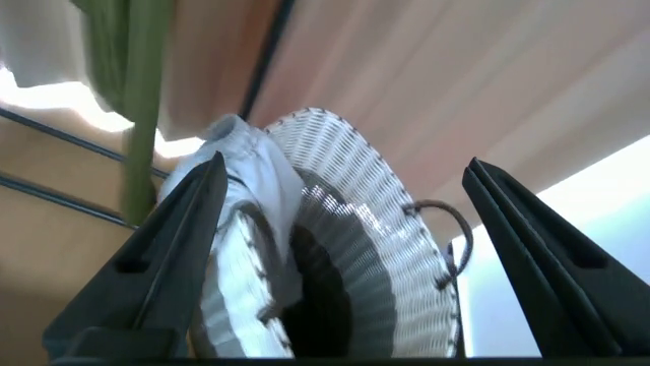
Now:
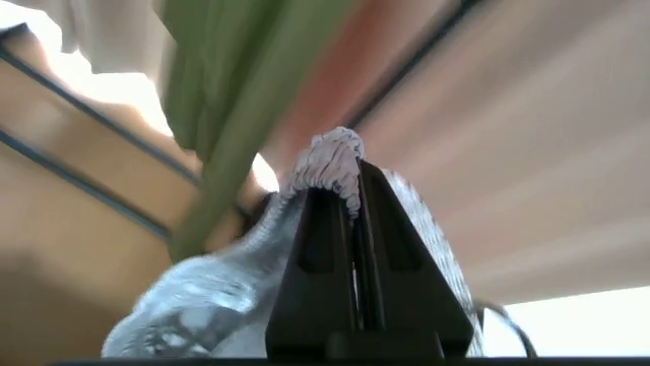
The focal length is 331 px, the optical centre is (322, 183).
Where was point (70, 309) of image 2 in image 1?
[42, 307]
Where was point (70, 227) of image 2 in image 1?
[26, 232]
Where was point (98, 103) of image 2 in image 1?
[30, 110]
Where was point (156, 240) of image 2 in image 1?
[119, 230]
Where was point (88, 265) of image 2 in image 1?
[53, 264]
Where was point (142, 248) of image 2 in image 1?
[106, 240]
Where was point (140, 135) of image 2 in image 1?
[82, 136]
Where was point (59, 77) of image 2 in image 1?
out of view
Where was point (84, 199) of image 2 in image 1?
[36, 204]
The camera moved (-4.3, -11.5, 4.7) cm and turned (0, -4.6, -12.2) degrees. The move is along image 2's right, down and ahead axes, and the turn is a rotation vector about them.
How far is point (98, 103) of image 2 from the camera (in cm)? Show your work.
Same point in image 1: (30, 110)
Lens distortion: small
With the camera's turn undone = (30, 110) rotated by (0, 4.6, 12.2) degrees = (94, 61)
Parallax in y = 61 - 103 = -42 px
Pixels from centre = 61 - 183 = -122 px
Depth = (focal length * move down - pixels from centre * move ahead) / parallax = (331 * (-11.5) - (-122) * 4.7) / (-42) = (-3806.5 - (-573.4)) / (-42) = -3233.1 / (-42) = 77.0 cm
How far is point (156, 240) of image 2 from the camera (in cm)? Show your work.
Same point in image 1: (119, 230)
Lens distortion: small
With the camera's turn undone = (119, 230) rotated by (0, 4.6, 12.2) degrees = (149, 189)
Parallax in y = 189 - 240 = -51 px
Pixels from centre = 189 - 183 = 6 px
Depth = (focal length * move down - pixels from centre * move ahead) / parallax = (331 * (-11.5) - 6 * 4.7) / (-51) = (-3806.5 - 28.2) / (-51) = -3834.7 / (-51) = 75.2 cm
